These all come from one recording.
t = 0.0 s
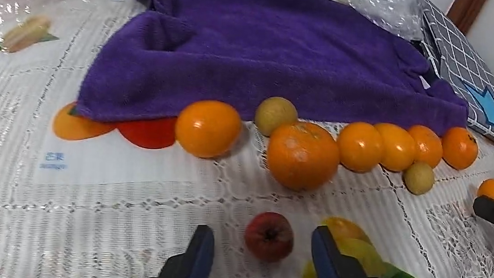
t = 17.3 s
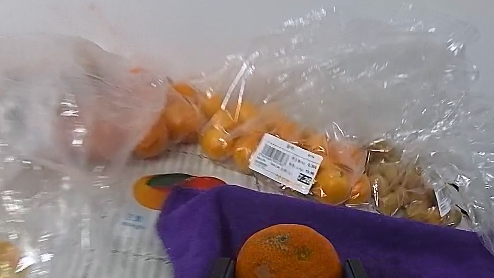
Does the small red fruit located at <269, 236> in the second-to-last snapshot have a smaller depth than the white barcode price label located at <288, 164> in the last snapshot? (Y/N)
Y
